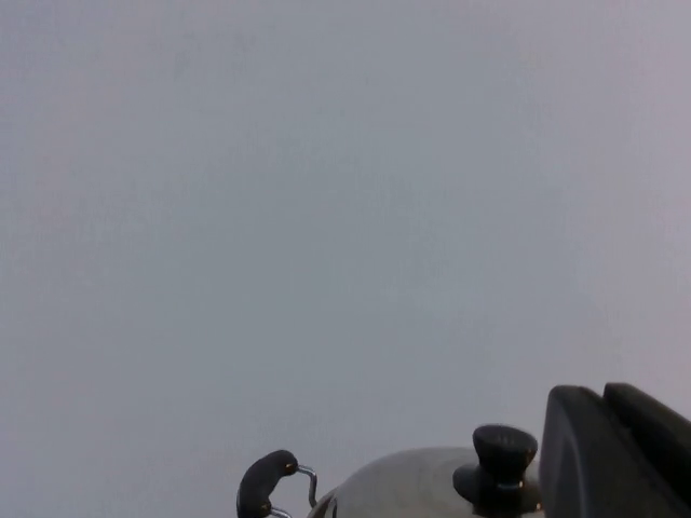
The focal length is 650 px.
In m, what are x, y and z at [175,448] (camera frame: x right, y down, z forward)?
(-0.138, 0.151, 0.545)

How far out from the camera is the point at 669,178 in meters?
0.545

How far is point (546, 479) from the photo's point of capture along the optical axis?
113 mm

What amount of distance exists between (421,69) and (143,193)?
242mm

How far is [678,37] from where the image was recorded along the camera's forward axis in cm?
53.0

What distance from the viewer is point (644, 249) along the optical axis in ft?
1.810

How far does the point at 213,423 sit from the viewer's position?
54.5 cm

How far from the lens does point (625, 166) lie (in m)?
0.541

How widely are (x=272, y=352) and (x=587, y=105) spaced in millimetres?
327

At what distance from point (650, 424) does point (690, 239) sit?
1.720 ft

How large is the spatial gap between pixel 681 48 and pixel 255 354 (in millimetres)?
427

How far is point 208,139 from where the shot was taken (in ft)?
1.694

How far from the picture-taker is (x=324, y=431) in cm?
55.2

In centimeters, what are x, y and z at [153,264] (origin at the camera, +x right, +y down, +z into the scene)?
(-15.1, -0.2, 52.5)

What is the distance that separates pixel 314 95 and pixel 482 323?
0.233 metres

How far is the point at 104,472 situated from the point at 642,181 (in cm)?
50.6

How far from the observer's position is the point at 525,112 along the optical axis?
1.741 ft

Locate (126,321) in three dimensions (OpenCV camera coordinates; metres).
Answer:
(-0.173, 0.043, 0.529)
